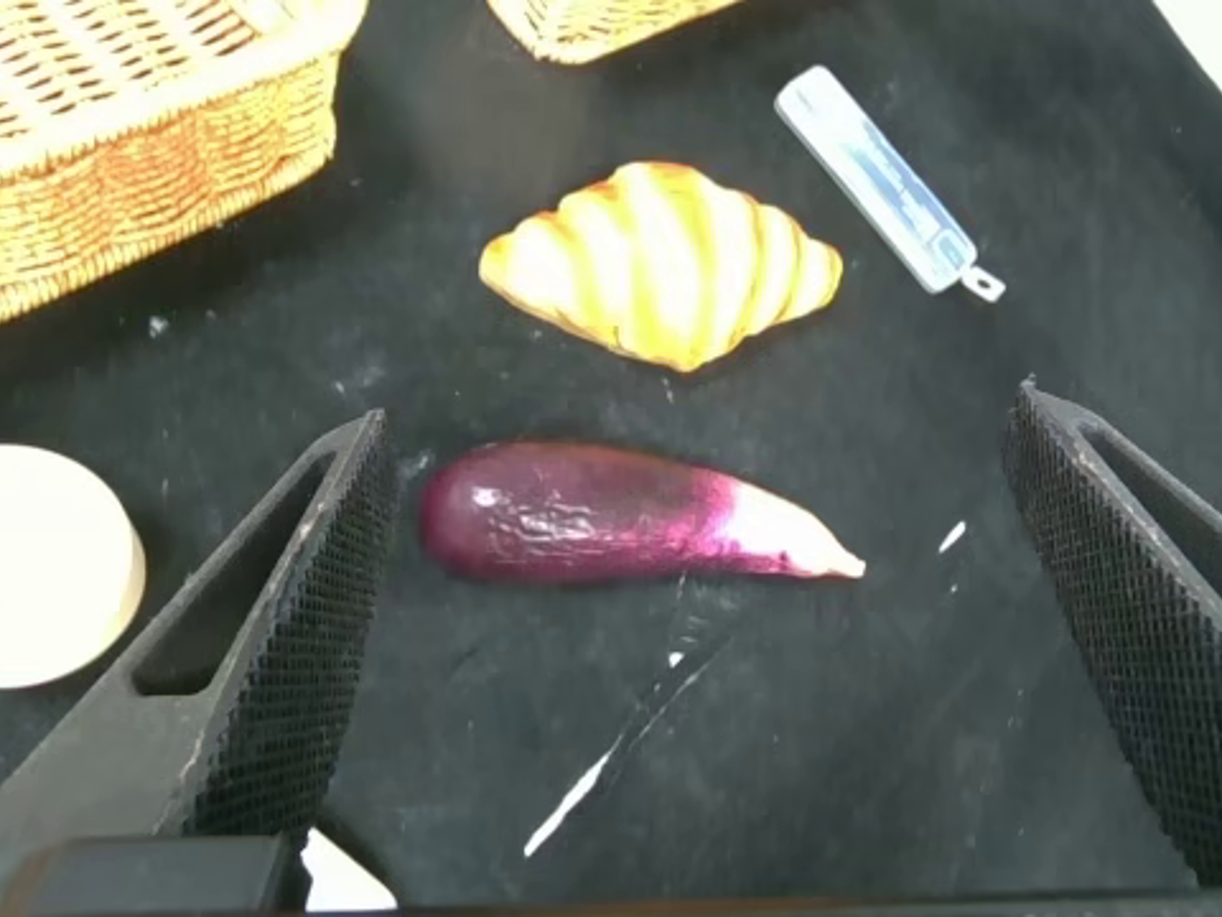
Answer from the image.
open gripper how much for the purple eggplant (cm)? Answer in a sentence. The real-world width of the purple eggplant is close to 4.0 centimeters.
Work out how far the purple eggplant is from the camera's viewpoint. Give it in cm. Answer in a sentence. The purple eggplant is at a depth of 26.4 centimeters.
